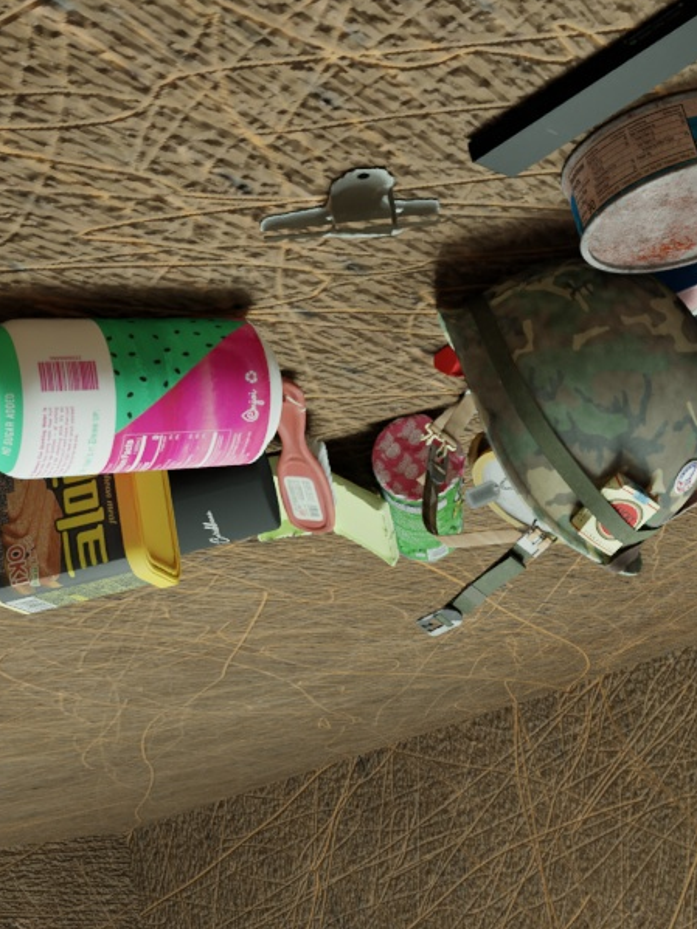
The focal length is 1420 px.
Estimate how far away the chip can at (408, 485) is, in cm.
121.1
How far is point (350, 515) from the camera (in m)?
1.173
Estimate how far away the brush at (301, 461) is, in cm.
103.4
